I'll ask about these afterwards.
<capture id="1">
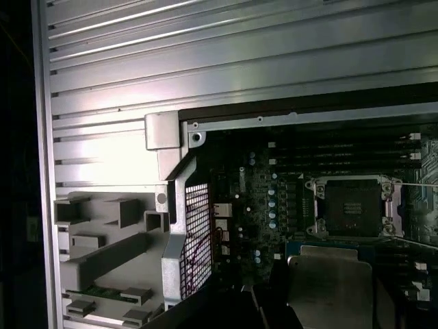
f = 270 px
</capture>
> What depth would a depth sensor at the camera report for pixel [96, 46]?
0.422 m.
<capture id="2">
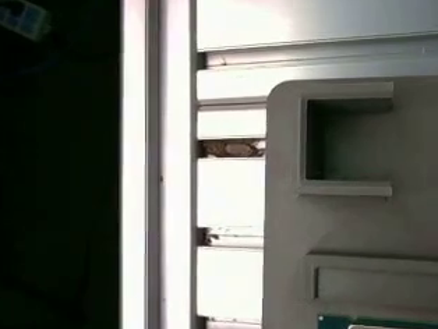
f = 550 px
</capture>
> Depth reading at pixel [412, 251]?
0.209 m.
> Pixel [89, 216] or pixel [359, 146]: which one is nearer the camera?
Pixel [359, 146].
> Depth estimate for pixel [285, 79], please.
0.232 m.
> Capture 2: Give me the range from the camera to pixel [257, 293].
0.229 m.
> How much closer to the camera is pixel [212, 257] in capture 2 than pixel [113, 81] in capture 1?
0.174 m.
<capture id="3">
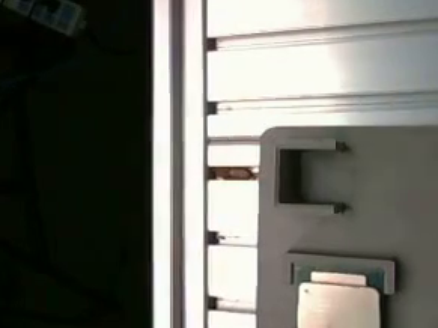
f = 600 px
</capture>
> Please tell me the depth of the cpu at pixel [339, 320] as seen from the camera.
0.320 m.
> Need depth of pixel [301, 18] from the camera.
0.337 m.
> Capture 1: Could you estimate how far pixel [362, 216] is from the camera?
0.290 m.
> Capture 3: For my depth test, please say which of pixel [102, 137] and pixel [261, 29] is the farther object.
Pixel [102, 137].
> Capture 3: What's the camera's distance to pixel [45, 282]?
1.372 m.
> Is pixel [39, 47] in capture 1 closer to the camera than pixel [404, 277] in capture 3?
No.
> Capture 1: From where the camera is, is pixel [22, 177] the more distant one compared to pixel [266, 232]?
Yes.
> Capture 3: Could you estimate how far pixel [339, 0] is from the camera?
0.329 m.
